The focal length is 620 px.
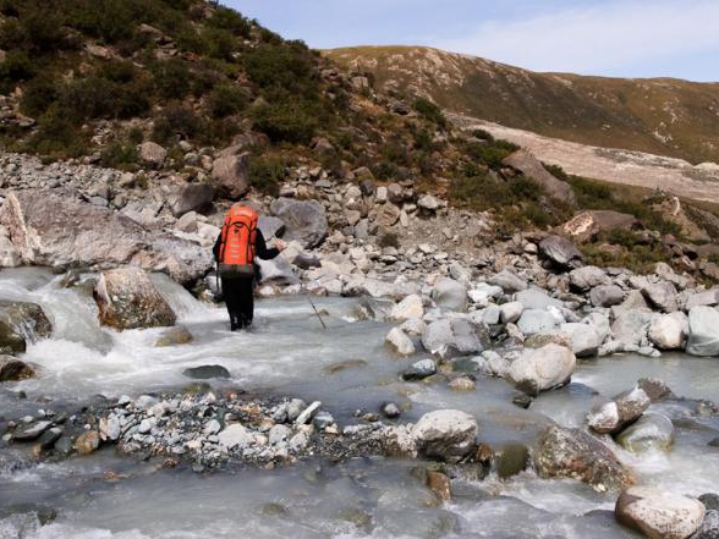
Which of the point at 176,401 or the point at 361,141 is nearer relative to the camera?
the point at 176,401

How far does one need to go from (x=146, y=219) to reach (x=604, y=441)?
45.0ft

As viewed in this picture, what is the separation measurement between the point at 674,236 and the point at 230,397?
21.1 metres

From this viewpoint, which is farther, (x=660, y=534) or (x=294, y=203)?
(x=294, y=203)

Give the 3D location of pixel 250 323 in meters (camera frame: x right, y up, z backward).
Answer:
(-2.05, -1.01, -11.68)

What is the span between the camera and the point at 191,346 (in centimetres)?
1032

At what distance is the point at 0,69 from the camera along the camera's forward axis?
22.3m

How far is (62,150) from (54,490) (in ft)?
55.9

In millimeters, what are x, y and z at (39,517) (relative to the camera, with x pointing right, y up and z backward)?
(-2621, -2035, -5132)

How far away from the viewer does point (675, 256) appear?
70.3 ft

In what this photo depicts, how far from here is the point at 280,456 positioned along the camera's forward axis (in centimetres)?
638

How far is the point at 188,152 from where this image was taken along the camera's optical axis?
21497 millimetres

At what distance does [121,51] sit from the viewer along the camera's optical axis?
25707 mm

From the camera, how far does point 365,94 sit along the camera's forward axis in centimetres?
3037

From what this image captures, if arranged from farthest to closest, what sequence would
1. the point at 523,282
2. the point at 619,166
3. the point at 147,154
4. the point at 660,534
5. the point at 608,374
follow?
the point at 619,166, the point at 147,154, the point at 523,282, the point at 608,374, the point at 660,534

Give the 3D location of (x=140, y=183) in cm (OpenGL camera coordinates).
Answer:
(-680, 265, -1935)

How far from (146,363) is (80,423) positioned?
244 centimetres

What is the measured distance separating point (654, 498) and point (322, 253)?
1396 cm

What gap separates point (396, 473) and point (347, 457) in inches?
23.0

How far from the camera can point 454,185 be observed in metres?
23.6

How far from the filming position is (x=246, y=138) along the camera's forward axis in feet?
75.2

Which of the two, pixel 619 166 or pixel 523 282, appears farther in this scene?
pixel 619 166

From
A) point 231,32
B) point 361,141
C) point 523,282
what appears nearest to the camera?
point 523,282
